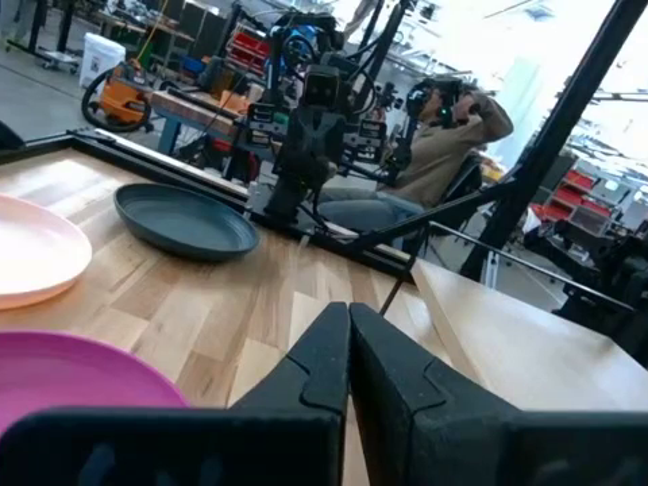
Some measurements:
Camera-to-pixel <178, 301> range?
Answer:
44.7 centimetres
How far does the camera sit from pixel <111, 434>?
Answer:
3.3 centimetres
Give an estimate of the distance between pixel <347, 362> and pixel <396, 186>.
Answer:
222.6 centimetres
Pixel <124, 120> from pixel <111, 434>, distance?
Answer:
472.2 centimetres
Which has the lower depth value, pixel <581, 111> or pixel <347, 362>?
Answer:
pixel <347, 362>
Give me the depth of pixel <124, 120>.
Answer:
417.7 centimetres
